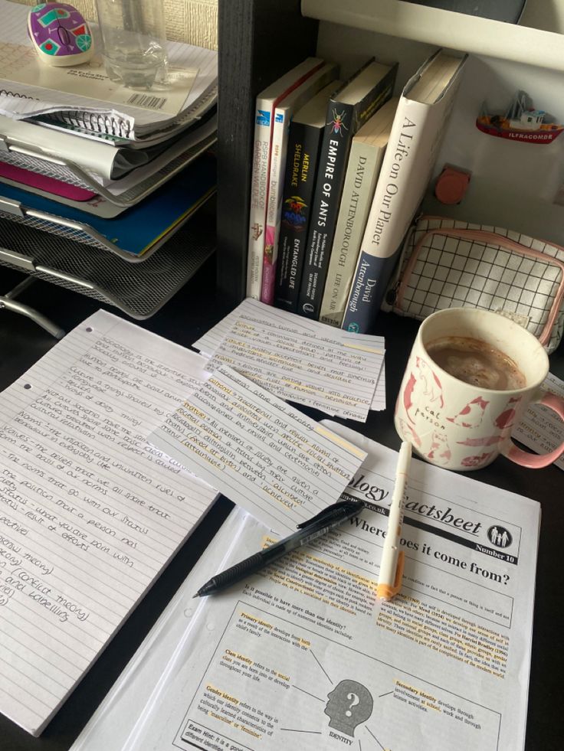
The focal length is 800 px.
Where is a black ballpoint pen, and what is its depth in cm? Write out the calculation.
Position in the image: (284, 545)
Edges: (194, 595), (361, 501)
Apparent size = sqrt((361 - 194)^2 + (595 - 501)^2) = 192 px
Real size: about 12.5 cm
Depth = focal length * real size / apparent size = 800 * 12.5 / 192 = 52.1 cm
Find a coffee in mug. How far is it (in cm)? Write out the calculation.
Position in the image: (476, 363)
Edges: (427, 344), (526, 383)
Apparent size = sqrt((526 - 427)^2 + (383 - 344)^2) = 106 px
Real size: about 7.7 cm
Depth = focal length * real size / apparent size = 800 * 7.7 / 106 = 58.1 cm
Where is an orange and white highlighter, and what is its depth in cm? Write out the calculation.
Position in the image: (395, 531)
Edges: (387, 599), (405, 441)
Apparent size = sqrt((405 - 387)^2 + (599 - 441)^2) = 159 px
Real size: about 10.3 cm
Depth = focal length * real size / apparent size = 800 * 10.3 / 159 = 51.8 cm
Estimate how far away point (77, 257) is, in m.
0.68
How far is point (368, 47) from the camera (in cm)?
66.6
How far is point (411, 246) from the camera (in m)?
0.69
